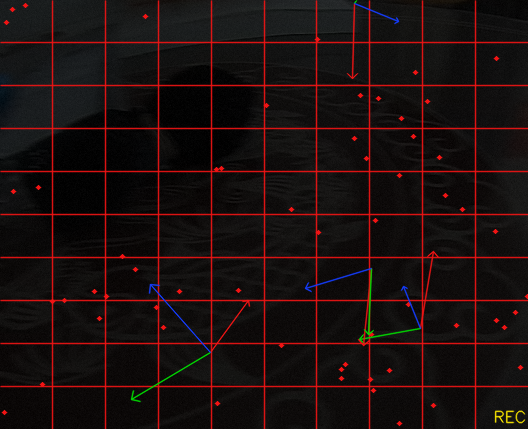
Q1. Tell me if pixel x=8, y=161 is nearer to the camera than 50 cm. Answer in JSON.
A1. {"result": true}

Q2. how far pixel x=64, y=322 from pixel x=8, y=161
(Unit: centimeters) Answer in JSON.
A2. {"result_cm": 13.3}

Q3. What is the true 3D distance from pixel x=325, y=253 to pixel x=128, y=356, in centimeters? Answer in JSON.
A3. {"result_cm": 7.8}

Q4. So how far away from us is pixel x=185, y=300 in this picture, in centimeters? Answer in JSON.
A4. {"result_cm": 15.4}

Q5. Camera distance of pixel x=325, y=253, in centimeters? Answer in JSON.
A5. {"result_cm": 16.8}

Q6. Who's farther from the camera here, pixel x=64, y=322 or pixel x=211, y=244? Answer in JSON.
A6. {"result": "pixel x=211, y=244"}

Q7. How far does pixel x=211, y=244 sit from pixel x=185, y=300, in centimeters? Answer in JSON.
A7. {"result_cm": 2.9}

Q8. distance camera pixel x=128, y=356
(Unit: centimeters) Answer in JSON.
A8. {"result_cm": 13.8}

